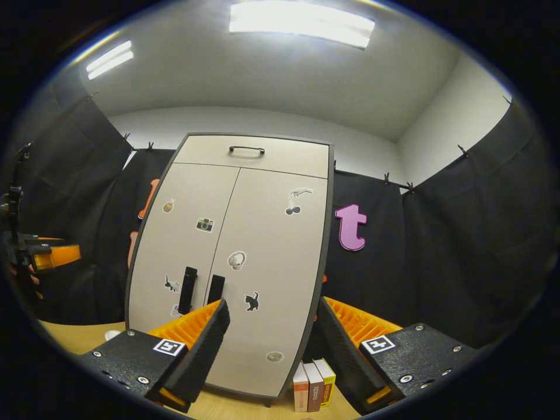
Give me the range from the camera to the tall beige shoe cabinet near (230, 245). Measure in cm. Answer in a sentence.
The distance from the camera to the tall beige shoe cabinet near (230, 245) is 44.1 centimetres.

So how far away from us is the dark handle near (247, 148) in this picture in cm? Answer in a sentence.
The camera sees the dark handle near (247, 148) at a depth of 59.2 centimetres.

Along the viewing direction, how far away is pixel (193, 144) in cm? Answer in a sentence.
Measured from the camera, pixel (193, 144) is 61.7 centimetres away.

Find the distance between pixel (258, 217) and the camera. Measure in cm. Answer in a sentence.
Pixel (258, 217) has a depth from the camera of 47.4 centimetres.

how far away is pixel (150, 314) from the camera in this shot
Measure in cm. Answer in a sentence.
Measured from the camera, pixel (150, 314) is 34.8 centimetres away.

